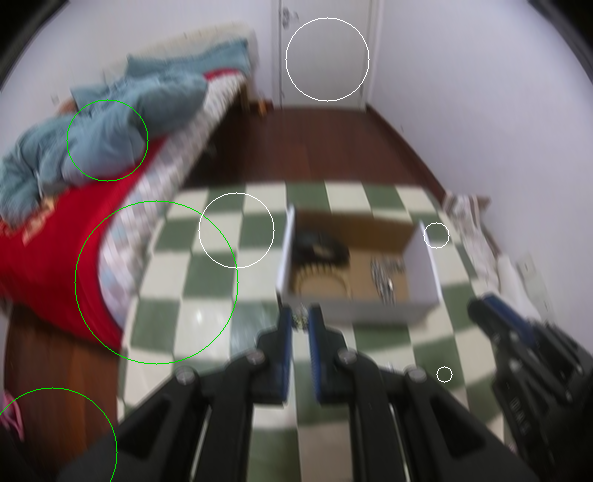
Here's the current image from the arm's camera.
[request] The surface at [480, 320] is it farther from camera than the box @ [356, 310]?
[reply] nope
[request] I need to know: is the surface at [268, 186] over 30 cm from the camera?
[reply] yep
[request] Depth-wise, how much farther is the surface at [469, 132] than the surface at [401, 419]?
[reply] 70.8 cm
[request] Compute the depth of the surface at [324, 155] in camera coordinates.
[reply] 133.3 cm
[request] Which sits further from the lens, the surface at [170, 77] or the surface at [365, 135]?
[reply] the surface at [365, 135]
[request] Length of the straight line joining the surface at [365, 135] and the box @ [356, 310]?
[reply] 172.7 cm
